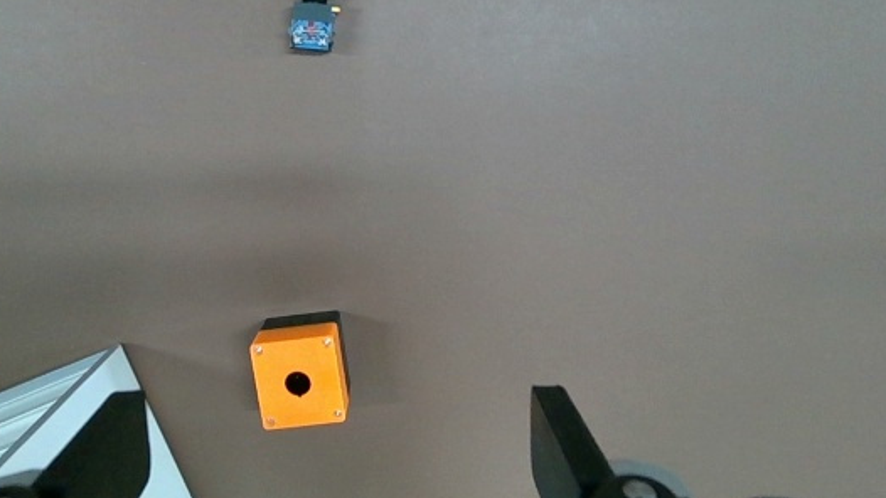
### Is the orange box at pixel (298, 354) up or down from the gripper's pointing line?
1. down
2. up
1

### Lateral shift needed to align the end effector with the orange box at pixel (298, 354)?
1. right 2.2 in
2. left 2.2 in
2

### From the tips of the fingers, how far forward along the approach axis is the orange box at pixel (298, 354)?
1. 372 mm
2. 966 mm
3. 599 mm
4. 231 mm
1

